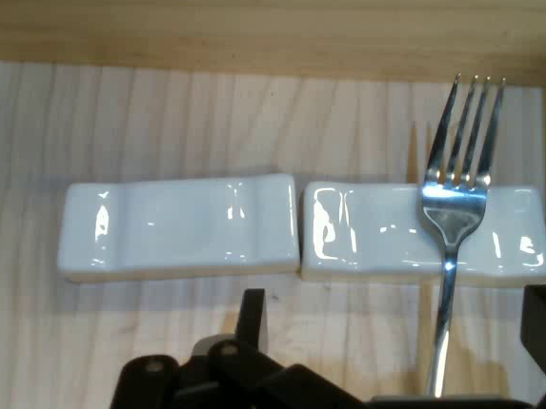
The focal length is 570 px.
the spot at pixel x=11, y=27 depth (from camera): 26.7 centimeters
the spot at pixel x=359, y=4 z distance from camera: 23.1 centimeters
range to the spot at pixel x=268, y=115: 28.8 centimeters
